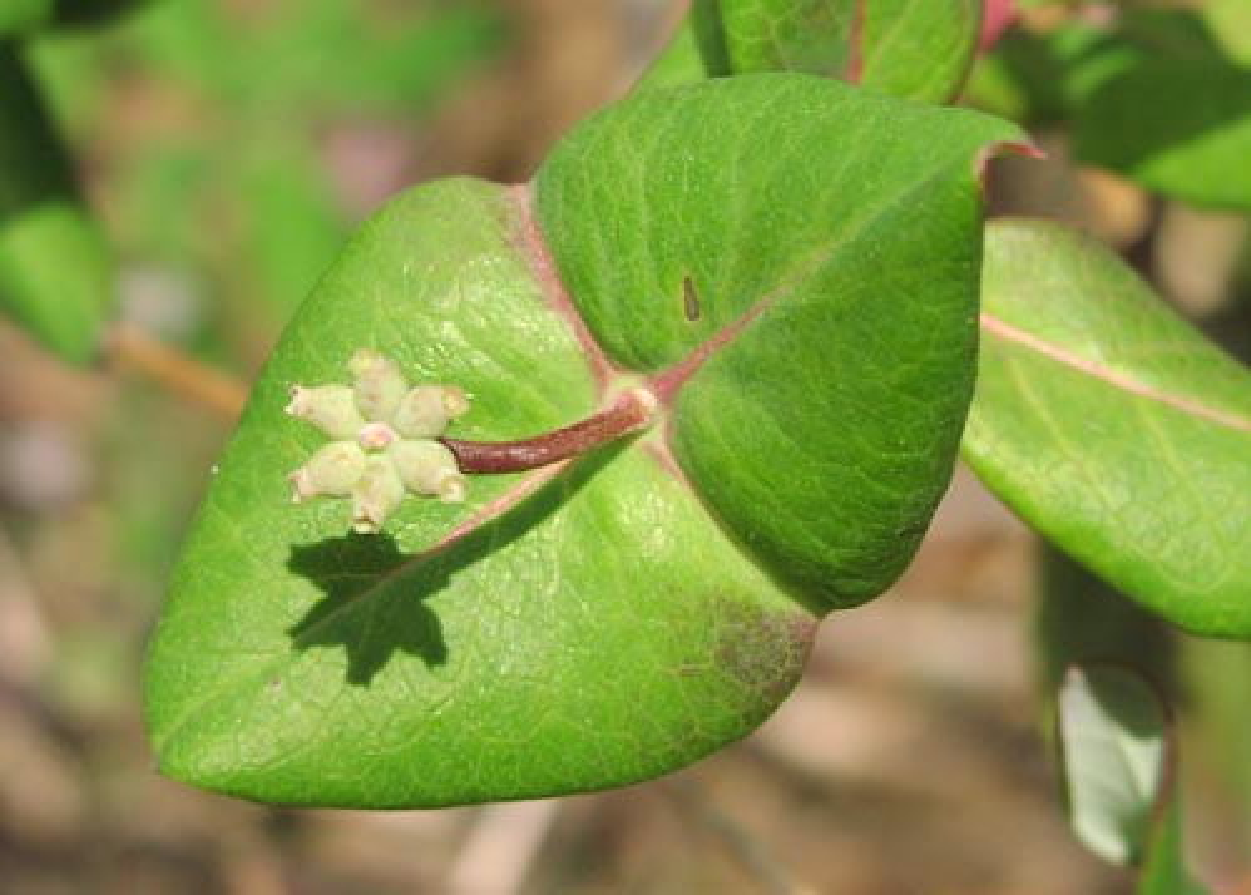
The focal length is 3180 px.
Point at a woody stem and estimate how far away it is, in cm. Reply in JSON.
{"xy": [557, 439], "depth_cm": 21.8}
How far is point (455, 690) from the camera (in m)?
0.223
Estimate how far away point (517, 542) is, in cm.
22.5
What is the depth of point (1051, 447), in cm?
23.2
